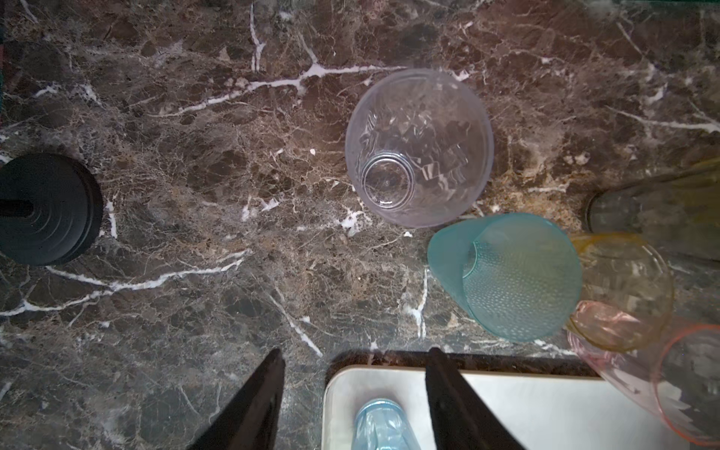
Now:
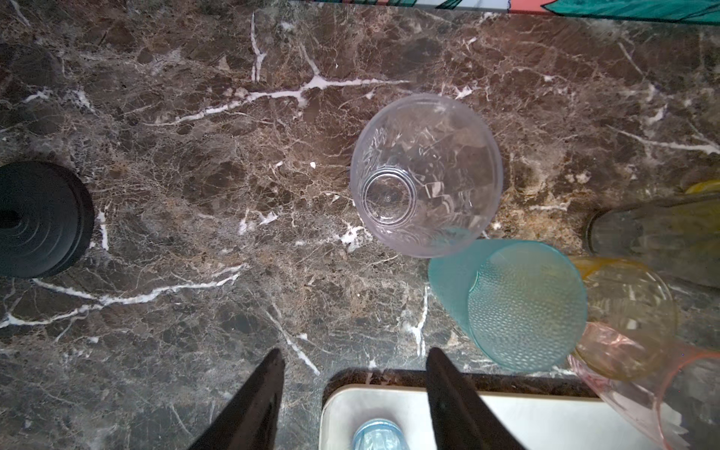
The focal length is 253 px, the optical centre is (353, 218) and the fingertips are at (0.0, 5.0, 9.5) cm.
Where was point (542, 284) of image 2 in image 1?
[538, 259]
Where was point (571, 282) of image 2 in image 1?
[566, 255]
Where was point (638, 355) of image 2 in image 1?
[637, 328]
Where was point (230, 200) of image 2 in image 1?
[233, 187]
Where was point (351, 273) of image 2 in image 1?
[352, 257]
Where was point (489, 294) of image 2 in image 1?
[487, 274]
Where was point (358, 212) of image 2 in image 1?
[358, 197]
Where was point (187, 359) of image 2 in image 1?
[194, 342]
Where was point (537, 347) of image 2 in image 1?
[533, 319]
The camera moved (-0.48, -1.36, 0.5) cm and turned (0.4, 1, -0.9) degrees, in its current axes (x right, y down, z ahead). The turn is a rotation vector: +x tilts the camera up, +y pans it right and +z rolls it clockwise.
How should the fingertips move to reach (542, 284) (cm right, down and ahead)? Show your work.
In image 1: (538, 259)
Lens distortion: small, but non-square pixels can throw off triangulation
Depth ≈ 16.2 cm
Right of the camera ≈ 12.1 cm
Down from the camera ≈ 4.0 cm
Offset = (right, down, depth) - fingertips = (12.1, 4.0, 16.2) - (0.0, 5.0, 9.5) = (12.1, -1.0, 6.7) cm
Would the fingertips close on that exact spot? no
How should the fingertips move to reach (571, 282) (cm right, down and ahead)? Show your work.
In image 1: (566, 255)
Lens distortion: small
Corrected for the turn = (566, 255) rotated by (-0.4, -1, 0.9) degrees = (558, 260)
Parallax in y = 260 - 282 = -22 px
Pixels from centre = 260 - 218 = 42 px
Depth = (focal length · move down - pixels from centre · move ahead) / parallax = (253 · (-1.36) - 42 · 0.5) / (-22) = (-344.08 - 21) / (-22) = -365.08 / (-22) = 16.6 cm
Right of the camera ≈ 14.4 cm
Down from the camera ≈ 4.0 cm
Offset = (right, down, depth) - fingertips = (14.4, 4.0, 16.6) - (0.0, 5.0, 9.5) = (14.4, -1.0, 7.1) cm
Would the fingertips close on that exact spot? no
